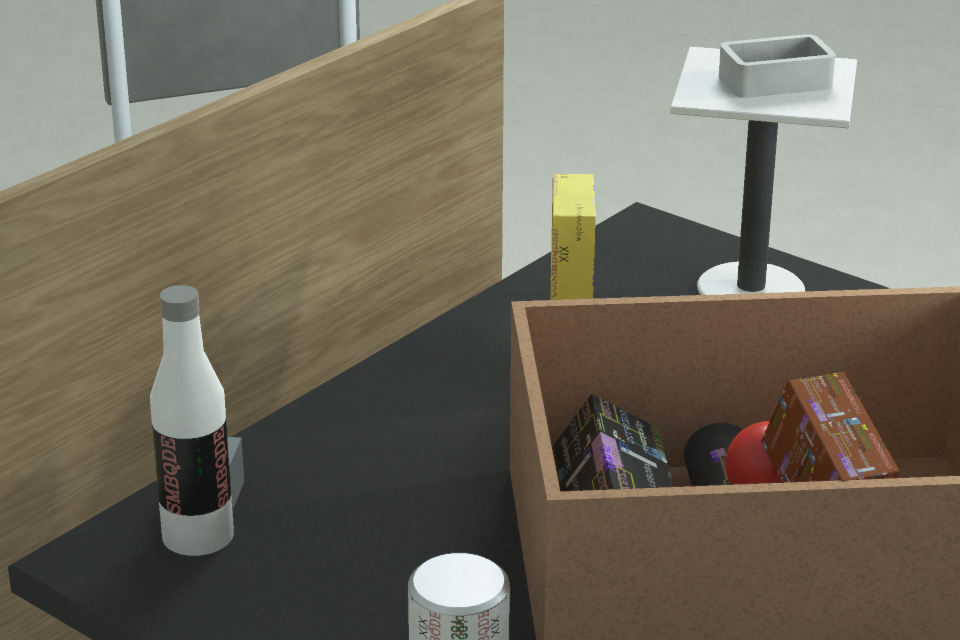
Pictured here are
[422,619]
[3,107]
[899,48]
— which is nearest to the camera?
[422,619]

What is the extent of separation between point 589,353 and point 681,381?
0.087 metres

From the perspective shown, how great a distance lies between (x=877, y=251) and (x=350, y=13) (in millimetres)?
1392

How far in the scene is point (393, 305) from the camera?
2358mm

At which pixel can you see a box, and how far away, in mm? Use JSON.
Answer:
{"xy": [825, 434], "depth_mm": 1541}

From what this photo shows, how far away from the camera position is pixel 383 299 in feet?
7.674

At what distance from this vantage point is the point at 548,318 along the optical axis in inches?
69.01

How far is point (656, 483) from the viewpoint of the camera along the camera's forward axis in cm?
169.5

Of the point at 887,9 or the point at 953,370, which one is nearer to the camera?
the point at 953,370

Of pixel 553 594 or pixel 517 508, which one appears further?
pixel 517 508

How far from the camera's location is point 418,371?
1.986 metres

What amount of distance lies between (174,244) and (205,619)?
510 mm

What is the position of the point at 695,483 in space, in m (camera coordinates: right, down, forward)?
(0.182, 0.138, 1.748)

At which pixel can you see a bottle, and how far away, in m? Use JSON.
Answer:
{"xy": [190, 434], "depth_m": 1.665}

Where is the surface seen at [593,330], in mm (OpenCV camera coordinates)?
(97, 9, 1762)

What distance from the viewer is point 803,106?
6.439 feet

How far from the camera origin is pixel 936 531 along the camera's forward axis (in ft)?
5.025

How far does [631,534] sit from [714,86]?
63.4 cm

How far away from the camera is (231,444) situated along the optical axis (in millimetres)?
1788
